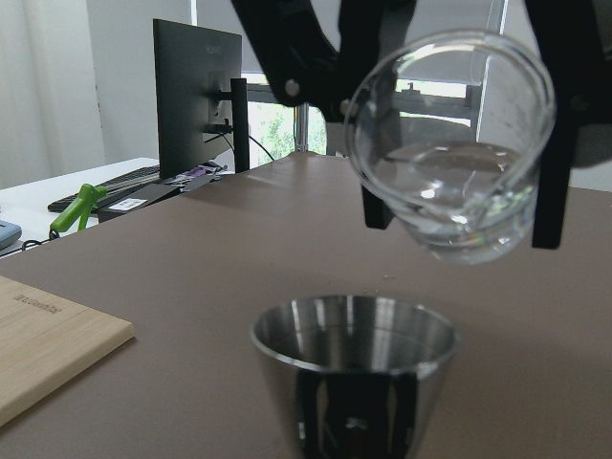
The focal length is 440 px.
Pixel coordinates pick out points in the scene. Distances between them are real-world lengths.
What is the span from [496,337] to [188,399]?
333 millimetres

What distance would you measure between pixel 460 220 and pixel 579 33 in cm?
4.6

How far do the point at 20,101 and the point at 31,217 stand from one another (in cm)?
152.9

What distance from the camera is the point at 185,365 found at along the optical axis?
43.0 cm

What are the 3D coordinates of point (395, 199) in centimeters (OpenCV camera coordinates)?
(2.2, -0.8, 11.2)

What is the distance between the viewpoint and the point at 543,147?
0.106 metres

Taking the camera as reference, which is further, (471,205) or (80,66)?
(80,66)

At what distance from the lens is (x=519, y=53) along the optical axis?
0.307ft

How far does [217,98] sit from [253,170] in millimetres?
206

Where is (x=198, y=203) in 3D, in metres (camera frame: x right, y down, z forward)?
(-0.222, -0.059, 0.914)

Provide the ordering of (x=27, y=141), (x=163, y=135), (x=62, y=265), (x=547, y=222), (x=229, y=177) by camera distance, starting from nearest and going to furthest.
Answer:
(x=547, y=222) < (x=62, y=265) < (x=163, y=135) < (x=229, y=177) < (x=27, y=141)

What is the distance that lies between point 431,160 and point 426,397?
0.192ft

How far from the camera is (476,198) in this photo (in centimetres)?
10.5

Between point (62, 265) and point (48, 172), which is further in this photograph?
point (48, 172)

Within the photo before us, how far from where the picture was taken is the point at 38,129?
7.663 feet

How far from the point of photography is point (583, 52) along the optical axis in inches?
3.67

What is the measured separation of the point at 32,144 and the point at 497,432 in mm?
2609

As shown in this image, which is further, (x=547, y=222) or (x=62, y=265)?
(x=62, y=265)

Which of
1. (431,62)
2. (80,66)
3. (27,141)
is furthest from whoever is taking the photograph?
(27,141)

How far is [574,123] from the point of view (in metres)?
0.101

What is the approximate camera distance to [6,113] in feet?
7.356

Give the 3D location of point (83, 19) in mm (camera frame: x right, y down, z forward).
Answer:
(-1039, -991, 2065)

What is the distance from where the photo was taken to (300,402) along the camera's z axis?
0.104 meters
